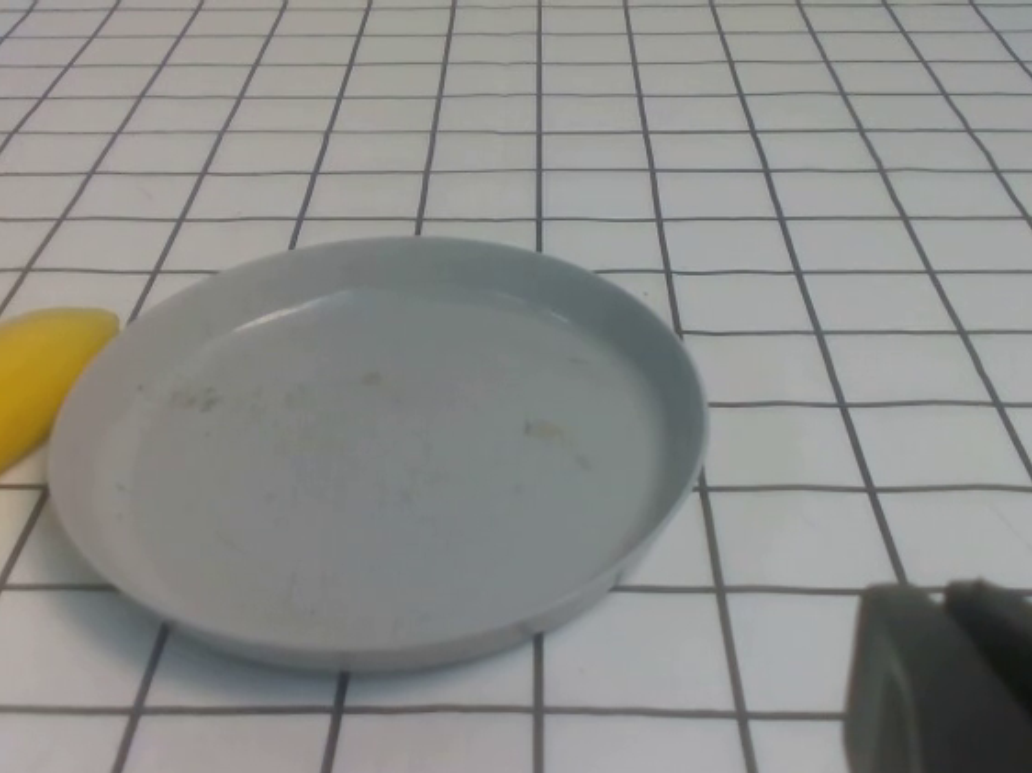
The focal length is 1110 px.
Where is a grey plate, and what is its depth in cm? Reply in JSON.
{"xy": [375, 461], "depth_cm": 35.1}
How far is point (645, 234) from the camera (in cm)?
47.2
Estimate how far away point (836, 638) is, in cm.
30.2
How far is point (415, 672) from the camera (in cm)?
29.1
